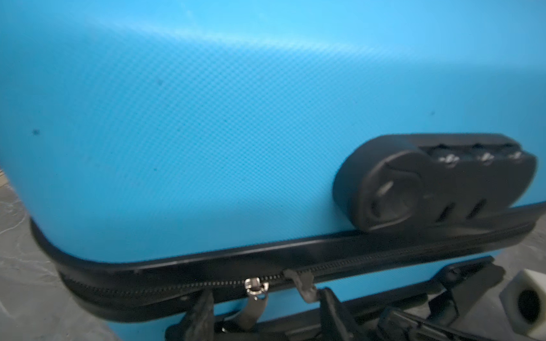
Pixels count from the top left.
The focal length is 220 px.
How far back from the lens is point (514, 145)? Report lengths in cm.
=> Approximately 9 cm
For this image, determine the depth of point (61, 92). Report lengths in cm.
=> Approximately 5 cm
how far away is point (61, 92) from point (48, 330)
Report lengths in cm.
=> Approximately 20 cm
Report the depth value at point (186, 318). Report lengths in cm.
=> Approximately 7 cm
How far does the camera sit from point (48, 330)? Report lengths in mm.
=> Approximately 155 mm
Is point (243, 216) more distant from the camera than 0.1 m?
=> No
